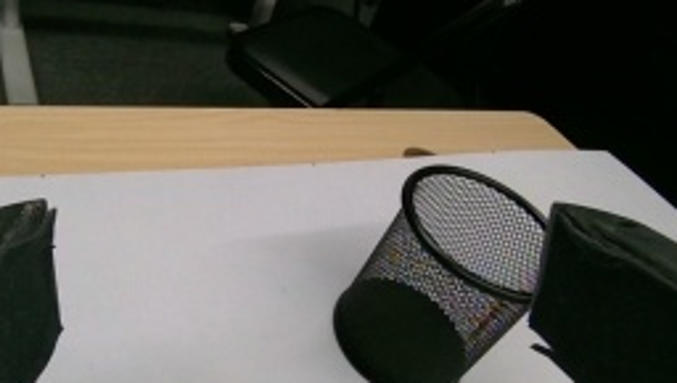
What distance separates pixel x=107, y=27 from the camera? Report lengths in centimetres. 173.9cm
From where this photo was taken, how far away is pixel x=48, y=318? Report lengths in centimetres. 8.6cm
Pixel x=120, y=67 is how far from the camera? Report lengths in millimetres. 1618mm
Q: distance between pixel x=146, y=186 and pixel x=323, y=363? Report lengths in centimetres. 16.0cm
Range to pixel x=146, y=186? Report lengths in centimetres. 36.2cm
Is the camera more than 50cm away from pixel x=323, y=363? no
